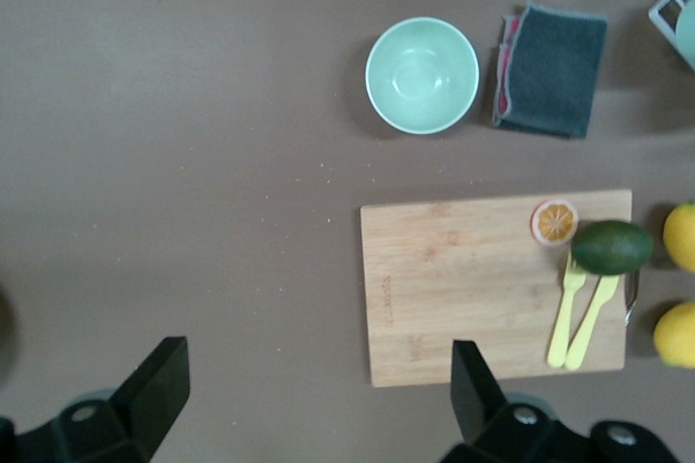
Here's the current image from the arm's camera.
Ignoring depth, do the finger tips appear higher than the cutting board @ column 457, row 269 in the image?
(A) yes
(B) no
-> (B)
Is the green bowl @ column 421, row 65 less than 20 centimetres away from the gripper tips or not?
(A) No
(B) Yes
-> (A)
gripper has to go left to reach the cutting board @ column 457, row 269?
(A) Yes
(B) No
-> (B)
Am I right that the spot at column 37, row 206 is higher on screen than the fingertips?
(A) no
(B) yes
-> (B)
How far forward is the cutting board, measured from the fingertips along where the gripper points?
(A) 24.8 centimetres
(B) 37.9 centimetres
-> (B)
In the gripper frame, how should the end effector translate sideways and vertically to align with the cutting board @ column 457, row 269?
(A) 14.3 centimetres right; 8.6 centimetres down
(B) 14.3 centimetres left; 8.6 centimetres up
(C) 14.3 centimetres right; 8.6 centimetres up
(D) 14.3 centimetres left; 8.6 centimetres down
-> (A)
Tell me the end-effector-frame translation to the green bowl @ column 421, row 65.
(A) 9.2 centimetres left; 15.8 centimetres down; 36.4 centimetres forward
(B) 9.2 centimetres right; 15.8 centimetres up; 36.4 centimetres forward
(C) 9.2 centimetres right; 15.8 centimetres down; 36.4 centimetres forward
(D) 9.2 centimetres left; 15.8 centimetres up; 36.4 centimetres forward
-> (B)
